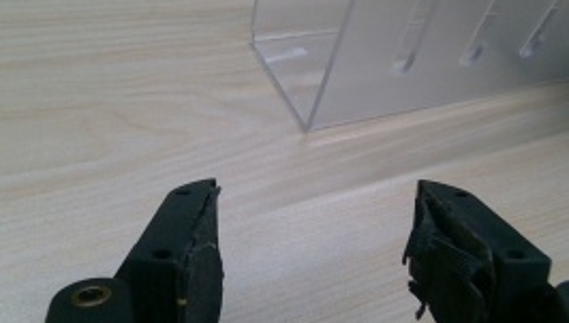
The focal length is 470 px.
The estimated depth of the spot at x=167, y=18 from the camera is 244 mm.
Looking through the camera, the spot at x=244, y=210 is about 176 mm away.
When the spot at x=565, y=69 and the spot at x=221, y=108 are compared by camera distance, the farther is the spot at x=565, y=69.
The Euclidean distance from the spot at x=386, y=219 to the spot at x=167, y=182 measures 88 mm.
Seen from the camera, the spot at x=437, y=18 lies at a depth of 182 mm.
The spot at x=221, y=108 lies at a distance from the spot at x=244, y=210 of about 56 mm.
